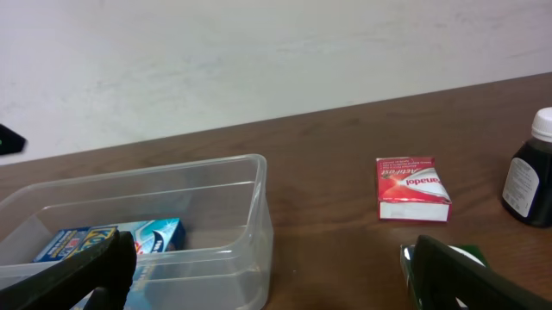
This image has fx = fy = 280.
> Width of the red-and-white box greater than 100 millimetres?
No.
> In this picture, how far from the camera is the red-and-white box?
294 millimetres.
